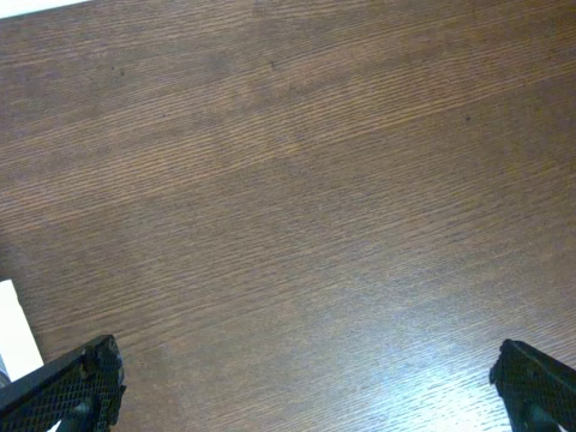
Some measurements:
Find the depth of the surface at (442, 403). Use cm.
It's roughly 30.1 cm from the lens.
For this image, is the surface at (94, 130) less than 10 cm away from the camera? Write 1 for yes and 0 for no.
0
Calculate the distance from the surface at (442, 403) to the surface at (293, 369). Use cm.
12.3 cm
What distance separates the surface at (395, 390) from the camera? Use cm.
It's roughly 29.8 cm from the lens.
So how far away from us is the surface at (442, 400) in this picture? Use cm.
Close to 30.1 cm.
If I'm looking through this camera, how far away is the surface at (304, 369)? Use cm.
Its depth is about 29.3 cm.
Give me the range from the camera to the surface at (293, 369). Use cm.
Approximately 29.2 cm.
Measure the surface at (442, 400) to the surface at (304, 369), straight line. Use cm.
It's about 11.4 cm.
